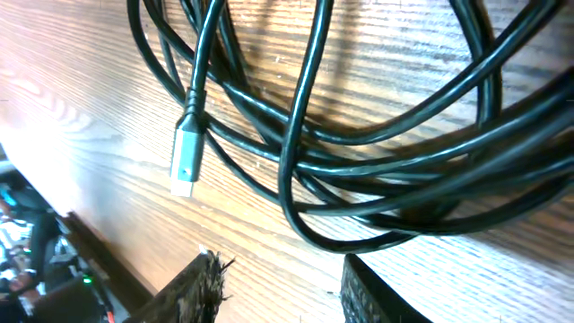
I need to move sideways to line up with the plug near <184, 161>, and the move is 38mm to the left.
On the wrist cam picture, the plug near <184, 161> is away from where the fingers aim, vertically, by 25mm up.
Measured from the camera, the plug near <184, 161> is 110mm away.
